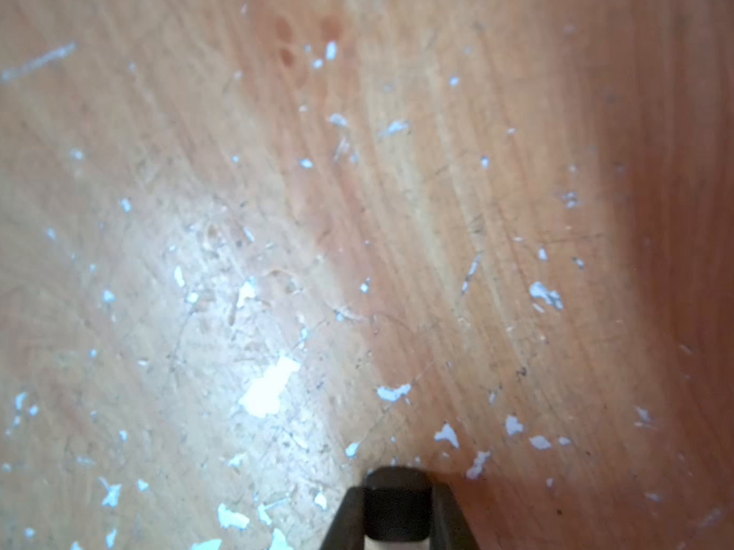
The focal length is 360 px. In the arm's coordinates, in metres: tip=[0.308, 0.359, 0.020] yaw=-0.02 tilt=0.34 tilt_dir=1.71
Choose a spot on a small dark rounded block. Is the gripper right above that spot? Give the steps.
Small dark rounded block: pixel (397, 513)
Where the gripper would land: (401, 507)
Offset right in the picture ≈ -0.001 m
Offset up in the picture ≈ 0.000 m
Picture right, in the arm's axes = (cos(yaw), sin(yaw)) = (cos(-0.02), sin(-0.02)) = (1.000, -0.020)
Picture up, in the arm's axes = (-sin(yaw), cos(yaw)) = (0.020, 1.000)
Move = offset right × picture right + offset up × picture up = -0.001 × (1.000, -0.020) + 0.000 × (0.020, 1.000) = (-0.001, 0.000) m
New position = tip + move = (0.308, 0.359) + (-0.001, 0.000) = (0.307, 0.359) m
Distance to move = √((-0.001)² + 0.000²) = 0.001 m
Lined up (within 0.02 m)? 0.001 < 0.02, so yes
